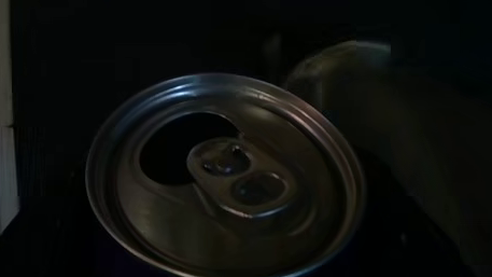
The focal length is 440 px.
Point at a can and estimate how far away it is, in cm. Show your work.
Location: (225, 190)
Edge pixels: (98, 220), (360, 220)
Span in the image = 360 - 98 = 262 px
True span: about 4.3 cm
Distance = focal length * true span / span in the image = 440 * 4.3 / 262 = 7.2 cm
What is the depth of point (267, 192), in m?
0.077
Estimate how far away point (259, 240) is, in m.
0.069
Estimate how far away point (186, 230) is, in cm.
7.2
